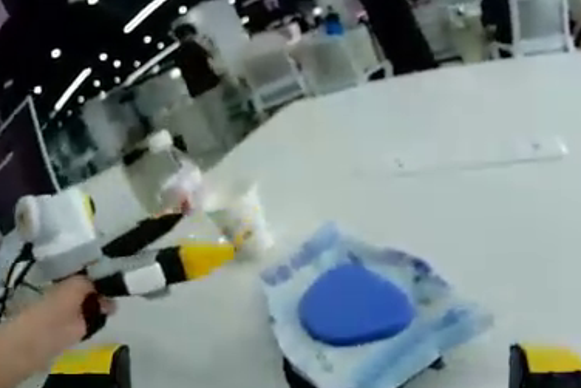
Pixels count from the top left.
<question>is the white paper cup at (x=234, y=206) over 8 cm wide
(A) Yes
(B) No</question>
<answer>B</answer>
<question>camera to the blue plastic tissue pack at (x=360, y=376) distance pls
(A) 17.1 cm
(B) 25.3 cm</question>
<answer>A</answer>
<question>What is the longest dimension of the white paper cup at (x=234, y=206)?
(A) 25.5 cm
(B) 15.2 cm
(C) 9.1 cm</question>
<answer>C</answer>
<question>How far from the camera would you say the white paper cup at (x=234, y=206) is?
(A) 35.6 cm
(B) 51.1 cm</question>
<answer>A</answer>
